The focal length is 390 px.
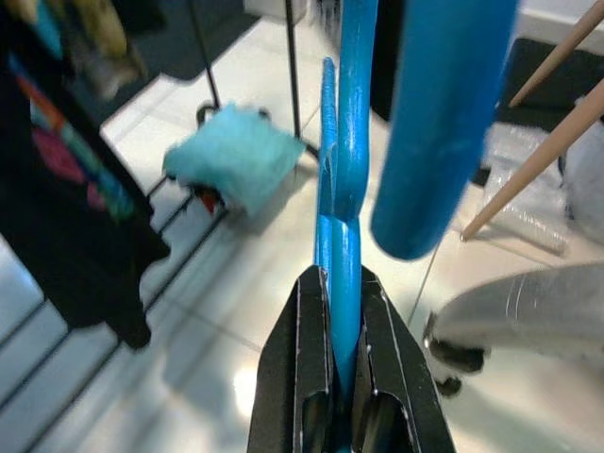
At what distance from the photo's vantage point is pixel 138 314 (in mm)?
622

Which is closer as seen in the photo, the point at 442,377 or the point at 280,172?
the point at 442,377

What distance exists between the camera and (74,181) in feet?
1.660

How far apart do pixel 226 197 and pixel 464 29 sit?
2.923 feet

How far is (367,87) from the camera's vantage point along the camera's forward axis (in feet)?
0.299

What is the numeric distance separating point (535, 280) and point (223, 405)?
694 mm

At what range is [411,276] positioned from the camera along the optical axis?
1.010 meters

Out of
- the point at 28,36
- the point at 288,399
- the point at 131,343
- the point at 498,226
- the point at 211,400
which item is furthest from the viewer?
the point at 498,226

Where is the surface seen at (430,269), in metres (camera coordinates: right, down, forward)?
(0.333, 0.121, 1.025)

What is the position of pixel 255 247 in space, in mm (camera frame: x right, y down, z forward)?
(-137, 65, 1057)

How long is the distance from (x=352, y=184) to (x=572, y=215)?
125.4cm

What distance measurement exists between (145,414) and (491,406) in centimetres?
74.9

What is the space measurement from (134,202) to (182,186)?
0.330 m

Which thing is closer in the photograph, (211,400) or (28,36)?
(28,36)

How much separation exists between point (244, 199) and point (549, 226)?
0.806 meters

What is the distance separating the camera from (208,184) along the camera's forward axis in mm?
942

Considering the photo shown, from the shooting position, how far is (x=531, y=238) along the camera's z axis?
3.475 ft

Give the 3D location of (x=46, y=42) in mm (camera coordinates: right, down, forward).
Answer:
(-315, -220, 468)

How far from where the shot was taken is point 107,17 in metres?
0.517

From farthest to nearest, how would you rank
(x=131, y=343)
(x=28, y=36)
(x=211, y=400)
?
(x=211, y=400) > (x=131, y=343) > (x=28, y=36)

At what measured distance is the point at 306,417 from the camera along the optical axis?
64 mm

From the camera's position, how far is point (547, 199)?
1065 mm

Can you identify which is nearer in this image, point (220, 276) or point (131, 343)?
point (131, 343)
